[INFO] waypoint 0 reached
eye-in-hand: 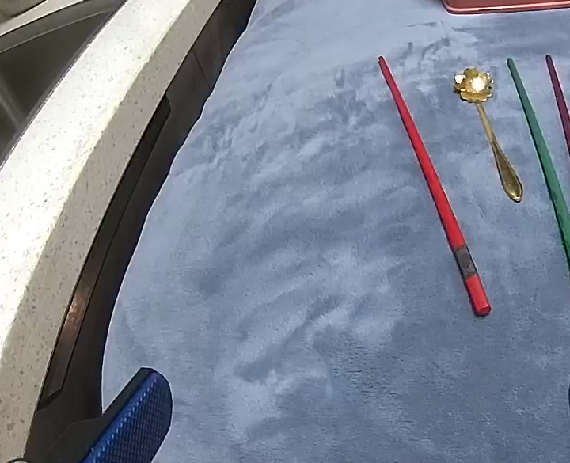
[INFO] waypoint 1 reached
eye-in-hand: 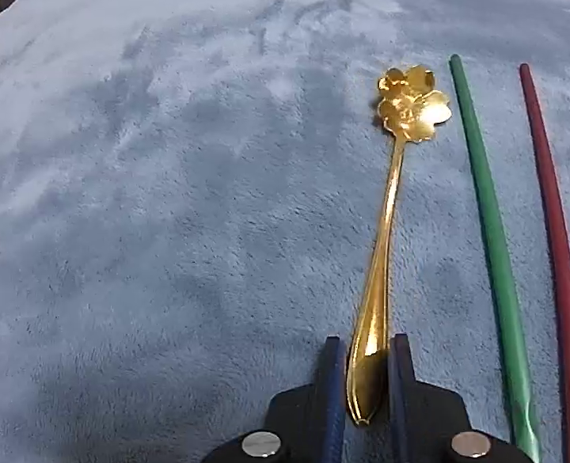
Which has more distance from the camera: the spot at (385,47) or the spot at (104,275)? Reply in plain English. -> It's the spot at (385,47).
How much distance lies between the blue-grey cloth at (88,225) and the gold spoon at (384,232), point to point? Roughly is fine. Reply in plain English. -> approx 4 in
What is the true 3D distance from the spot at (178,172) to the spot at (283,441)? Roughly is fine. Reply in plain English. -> Best guess: 4 in.
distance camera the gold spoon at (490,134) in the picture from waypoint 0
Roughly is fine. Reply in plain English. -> 12 in, roughly.
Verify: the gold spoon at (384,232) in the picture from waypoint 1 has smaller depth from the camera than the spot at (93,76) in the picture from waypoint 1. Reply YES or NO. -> YES
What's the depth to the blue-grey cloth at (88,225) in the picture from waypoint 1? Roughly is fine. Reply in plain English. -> It's about 6 in away.
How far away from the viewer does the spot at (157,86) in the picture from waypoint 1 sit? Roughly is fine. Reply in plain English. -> Maybe 7 in.
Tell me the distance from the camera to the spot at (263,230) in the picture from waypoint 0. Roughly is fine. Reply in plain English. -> 12 in from the camera.
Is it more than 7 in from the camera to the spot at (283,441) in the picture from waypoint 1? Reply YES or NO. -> NO
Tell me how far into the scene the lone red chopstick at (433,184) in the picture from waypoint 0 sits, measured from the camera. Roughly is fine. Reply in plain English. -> Around 11 in.
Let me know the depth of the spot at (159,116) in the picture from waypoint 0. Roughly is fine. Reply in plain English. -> About 17 in.
